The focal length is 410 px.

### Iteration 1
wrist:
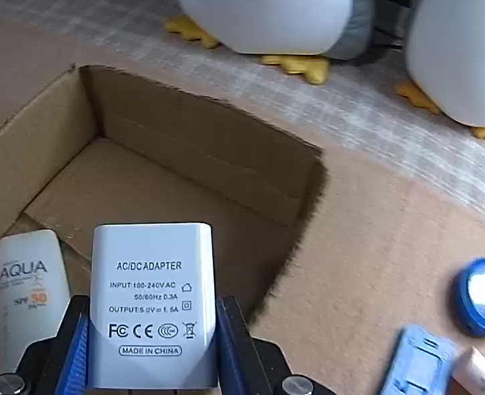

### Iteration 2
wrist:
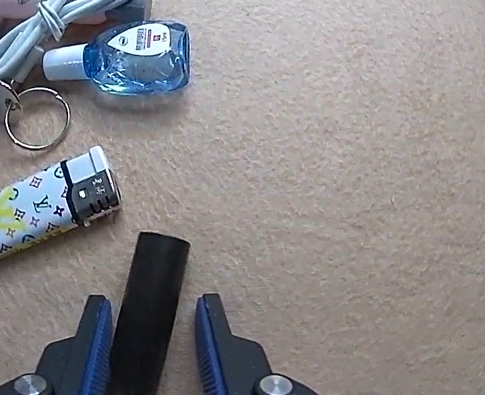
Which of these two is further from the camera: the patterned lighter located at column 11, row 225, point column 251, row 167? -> Point column 251, row 167
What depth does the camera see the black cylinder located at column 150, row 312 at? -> 113mm
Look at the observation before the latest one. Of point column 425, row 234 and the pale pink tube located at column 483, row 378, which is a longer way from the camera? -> Point column 425, row 234
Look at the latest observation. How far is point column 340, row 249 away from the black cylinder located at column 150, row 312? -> 66mm
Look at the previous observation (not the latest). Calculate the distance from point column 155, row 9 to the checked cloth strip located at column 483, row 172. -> 340mm
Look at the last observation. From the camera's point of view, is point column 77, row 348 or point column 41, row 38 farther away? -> Point column 41, row 38
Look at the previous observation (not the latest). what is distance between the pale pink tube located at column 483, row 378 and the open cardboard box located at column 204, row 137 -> 211mm
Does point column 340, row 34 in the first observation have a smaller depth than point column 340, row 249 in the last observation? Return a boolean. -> False
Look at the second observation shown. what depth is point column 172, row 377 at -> 120mm
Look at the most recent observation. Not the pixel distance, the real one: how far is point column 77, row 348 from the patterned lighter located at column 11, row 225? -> 54mm
